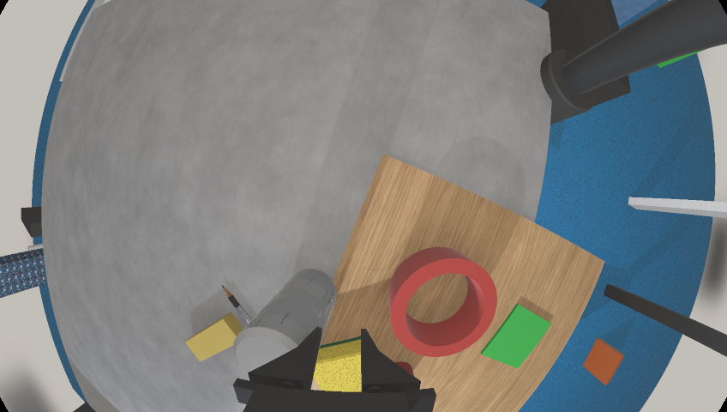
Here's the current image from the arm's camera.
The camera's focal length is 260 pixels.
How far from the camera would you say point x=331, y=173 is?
About 257 mm.
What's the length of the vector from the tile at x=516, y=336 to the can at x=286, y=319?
About 280 mm.
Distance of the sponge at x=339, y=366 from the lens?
About 230 mm.
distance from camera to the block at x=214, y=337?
About 252 mm.
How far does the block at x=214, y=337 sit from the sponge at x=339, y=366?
About 162 mm.
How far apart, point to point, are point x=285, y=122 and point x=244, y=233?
About 131 mm.
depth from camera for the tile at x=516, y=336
About 253 mm.
